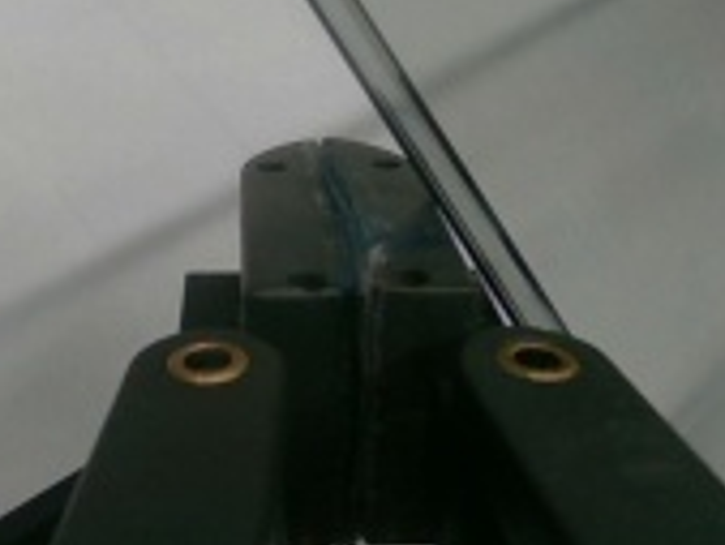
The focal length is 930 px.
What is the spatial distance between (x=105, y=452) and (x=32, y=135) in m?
0.09

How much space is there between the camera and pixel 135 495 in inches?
2.44

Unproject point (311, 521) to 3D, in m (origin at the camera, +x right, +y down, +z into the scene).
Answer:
(-0.005, 0.023, 0.087)

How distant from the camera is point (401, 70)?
0.569ft

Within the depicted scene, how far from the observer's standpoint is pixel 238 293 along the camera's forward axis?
9.4 cm

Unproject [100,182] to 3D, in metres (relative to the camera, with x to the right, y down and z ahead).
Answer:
(-0.040, -0.014, 0.139)

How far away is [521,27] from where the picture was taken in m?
0.19

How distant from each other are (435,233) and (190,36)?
0.266 feet

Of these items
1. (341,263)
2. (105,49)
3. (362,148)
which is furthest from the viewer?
(105,49)

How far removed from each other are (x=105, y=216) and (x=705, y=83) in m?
0.13

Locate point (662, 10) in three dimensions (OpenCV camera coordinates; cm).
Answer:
(6.5, -5.7, 21.2)

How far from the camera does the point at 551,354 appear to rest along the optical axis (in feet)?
0.27

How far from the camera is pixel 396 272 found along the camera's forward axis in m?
0.09

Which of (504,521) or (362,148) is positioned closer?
(504,521)

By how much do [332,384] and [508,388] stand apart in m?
0.02

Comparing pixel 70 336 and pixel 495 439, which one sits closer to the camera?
pixel 495 439

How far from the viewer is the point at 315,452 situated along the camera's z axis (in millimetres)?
87

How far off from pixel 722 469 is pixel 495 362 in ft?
0.29

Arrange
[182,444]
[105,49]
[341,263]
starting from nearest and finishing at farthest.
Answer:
[182,444], [341,263], [105,49]

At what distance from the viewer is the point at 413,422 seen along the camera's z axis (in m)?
0.09

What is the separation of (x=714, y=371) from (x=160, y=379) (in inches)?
4.57

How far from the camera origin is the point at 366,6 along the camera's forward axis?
0.18 m

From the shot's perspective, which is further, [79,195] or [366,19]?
[366,19]
